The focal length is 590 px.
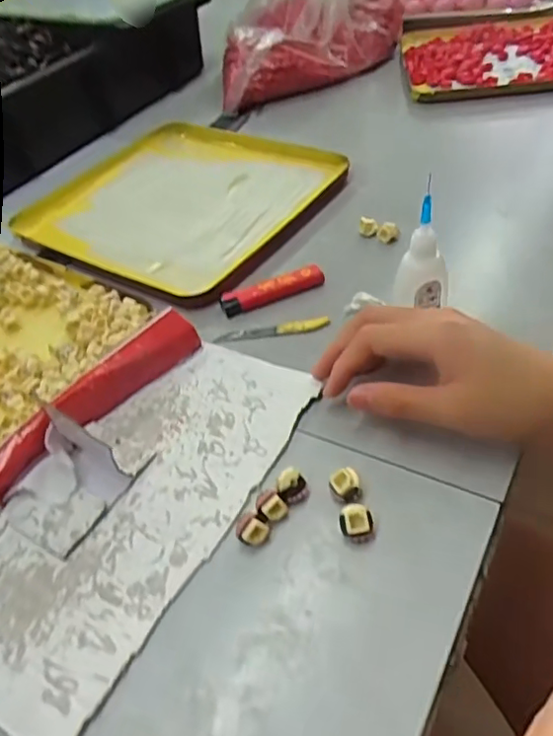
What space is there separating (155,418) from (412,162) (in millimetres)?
517

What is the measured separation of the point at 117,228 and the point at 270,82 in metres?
0.283

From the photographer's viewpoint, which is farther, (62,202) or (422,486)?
(62,202)

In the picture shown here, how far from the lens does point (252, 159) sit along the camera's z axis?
0.604m

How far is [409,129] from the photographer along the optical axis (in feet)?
2.270

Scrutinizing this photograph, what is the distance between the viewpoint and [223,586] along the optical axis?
0.284m

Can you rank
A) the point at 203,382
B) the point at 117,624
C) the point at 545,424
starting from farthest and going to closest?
the point at 203,382 → the point at 545,424 → the point at 117,624

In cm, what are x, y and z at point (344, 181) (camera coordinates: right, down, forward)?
(6.1, -16.9, 53.5)

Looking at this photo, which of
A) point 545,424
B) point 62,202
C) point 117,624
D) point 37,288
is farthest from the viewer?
point 62,202

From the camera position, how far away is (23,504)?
0.320 metres

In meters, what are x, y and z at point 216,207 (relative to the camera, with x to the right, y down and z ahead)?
(-0.055, -0.148, 0.543)

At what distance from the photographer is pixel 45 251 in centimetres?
48.6

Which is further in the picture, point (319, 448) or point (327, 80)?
point (327, 80)

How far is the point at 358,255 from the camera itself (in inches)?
19.07

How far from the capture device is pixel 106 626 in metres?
0.274

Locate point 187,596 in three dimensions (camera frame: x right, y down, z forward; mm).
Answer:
(-43, 111, 282)

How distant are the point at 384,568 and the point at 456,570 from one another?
0.112 feet

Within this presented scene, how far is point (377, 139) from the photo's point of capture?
716 millimetres

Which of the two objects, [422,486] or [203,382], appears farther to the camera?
[203,382]

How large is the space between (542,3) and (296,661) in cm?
88.2

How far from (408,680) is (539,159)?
65.7 centimetres

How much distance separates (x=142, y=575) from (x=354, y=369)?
157mm

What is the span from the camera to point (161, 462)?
340mm
